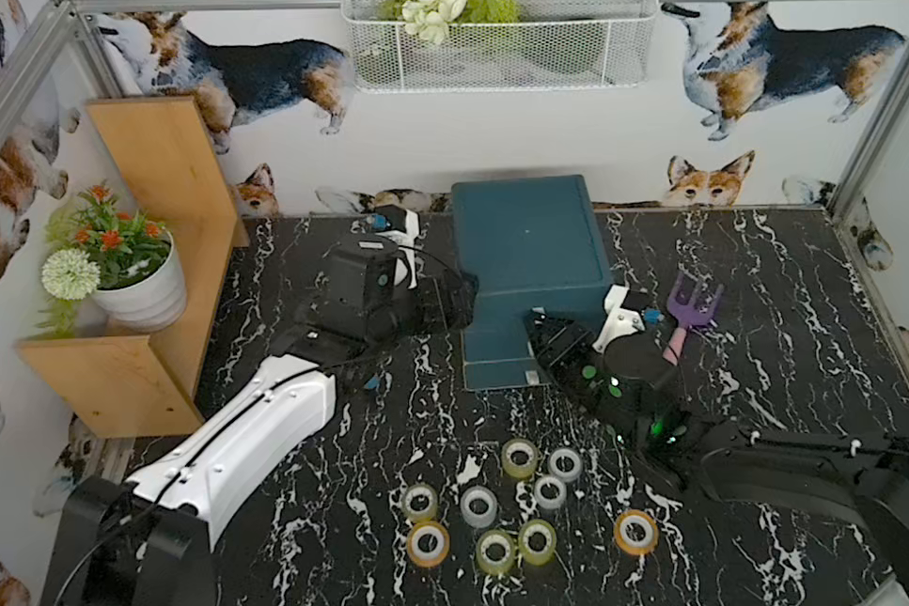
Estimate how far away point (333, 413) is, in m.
0.618
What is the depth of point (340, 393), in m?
0.619
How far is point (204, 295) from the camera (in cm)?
104.3
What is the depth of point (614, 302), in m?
0.814
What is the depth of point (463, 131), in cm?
115.4
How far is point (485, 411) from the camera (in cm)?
99.4
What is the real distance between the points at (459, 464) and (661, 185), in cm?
62.0
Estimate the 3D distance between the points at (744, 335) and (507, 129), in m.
0.497
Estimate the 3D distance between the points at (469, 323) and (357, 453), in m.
0.300
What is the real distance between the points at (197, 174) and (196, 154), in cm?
4.1
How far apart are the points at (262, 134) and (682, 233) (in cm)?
72.7
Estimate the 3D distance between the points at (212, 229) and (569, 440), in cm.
64.9
